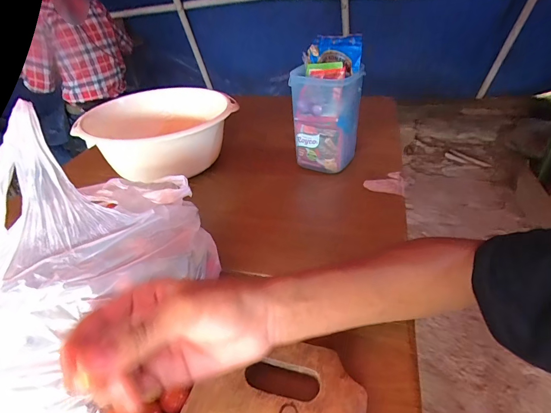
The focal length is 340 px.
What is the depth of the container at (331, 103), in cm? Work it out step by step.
Edges: (326, 35), (326, 173)
Physical size ~ 21.4 cm
Apparent size = 173 - 35 = 138 px
Distance = focal length * physical size / apparent size = 340 * 21.4 / 138 = 52.7 cm
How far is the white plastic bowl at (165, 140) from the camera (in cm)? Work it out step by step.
Edges: (72, 126), (239, 108)
Physical size ~ 28.6 cm
Apparent size = sqrt((239 - 72)**2 + (126 - 108)**2) = 168 px
Distance = focal length * physical size / apparent size = 340 * 28.6 / 168 = 57.9 cm
